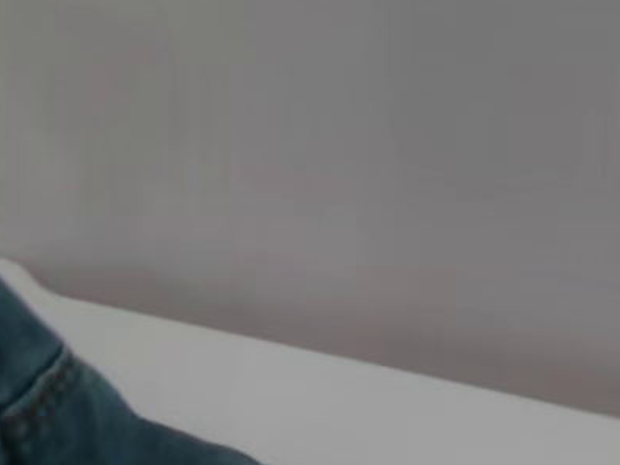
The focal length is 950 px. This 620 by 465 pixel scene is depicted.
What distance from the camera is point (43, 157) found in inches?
18.54

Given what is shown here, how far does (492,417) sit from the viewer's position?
0.353 m

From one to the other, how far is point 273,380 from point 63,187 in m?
0.162

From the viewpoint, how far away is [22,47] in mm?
449

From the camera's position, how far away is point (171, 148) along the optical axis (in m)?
0.432

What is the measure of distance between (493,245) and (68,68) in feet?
0.687

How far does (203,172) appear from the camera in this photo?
1.409 feet

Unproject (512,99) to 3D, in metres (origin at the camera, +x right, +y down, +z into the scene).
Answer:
(0.075, -0.049, 0.350)

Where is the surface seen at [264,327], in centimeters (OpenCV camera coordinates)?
(-2.1, 4.5, 45.0)

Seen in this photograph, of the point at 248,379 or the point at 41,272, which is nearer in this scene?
the point at 248,379

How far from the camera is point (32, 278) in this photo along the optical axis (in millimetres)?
503

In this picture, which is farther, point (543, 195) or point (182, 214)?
point (182, 214)

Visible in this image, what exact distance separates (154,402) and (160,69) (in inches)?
5.71

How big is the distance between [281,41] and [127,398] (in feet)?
0.501

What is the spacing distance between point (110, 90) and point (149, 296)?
0.341 ft

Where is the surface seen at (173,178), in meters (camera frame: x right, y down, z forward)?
(-0.062, -0.025, 0.439)

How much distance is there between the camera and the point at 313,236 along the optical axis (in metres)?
0.416

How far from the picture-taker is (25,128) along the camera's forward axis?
469 millimetres

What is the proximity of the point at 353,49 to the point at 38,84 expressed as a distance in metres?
0.164

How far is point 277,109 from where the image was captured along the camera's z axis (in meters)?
0.399
